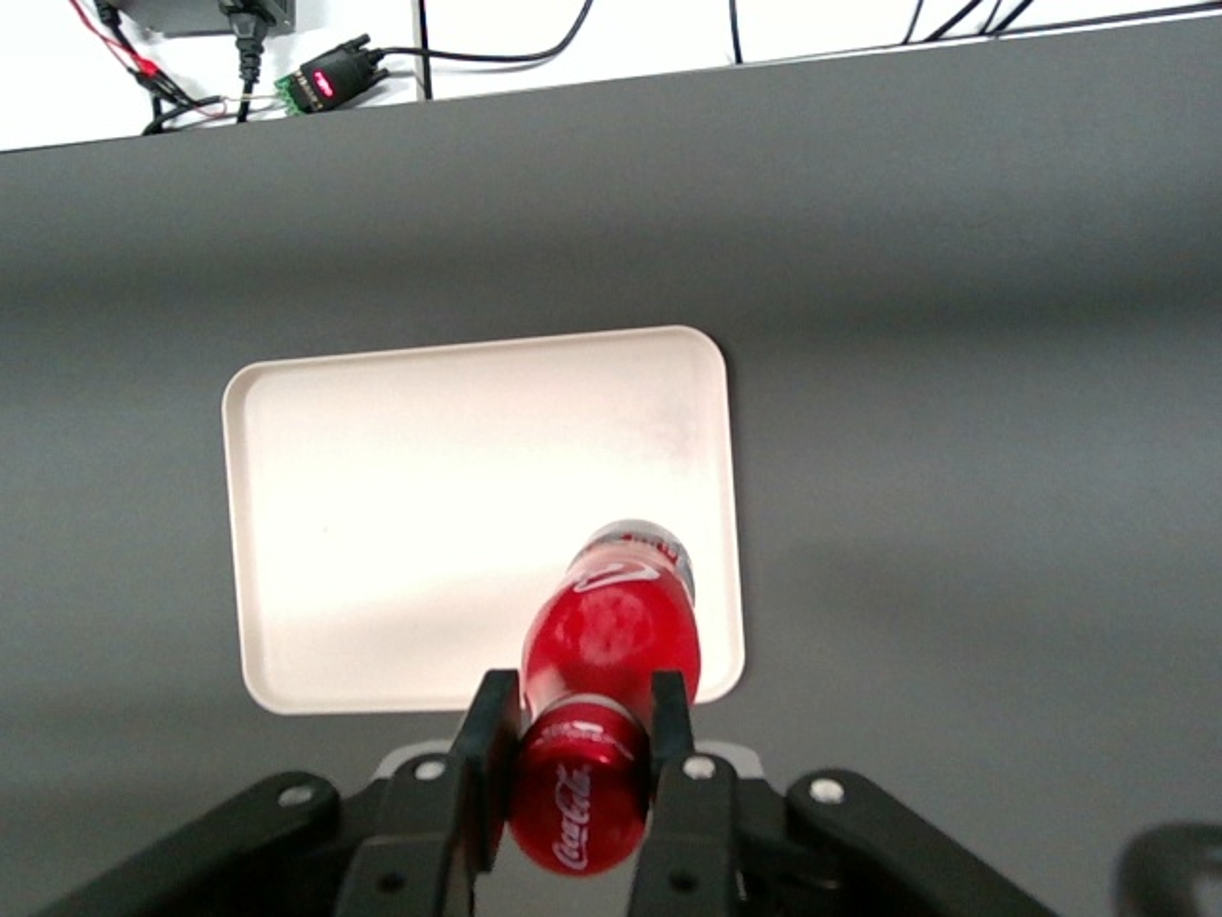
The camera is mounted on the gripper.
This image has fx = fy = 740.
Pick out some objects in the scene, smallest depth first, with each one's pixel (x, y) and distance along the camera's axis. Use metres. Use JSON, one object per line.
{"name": "black serial connector", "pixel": [346, 71], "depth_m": 0.543}
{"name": "white rectangular tray", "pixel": [401, 522], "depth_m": 0.549}

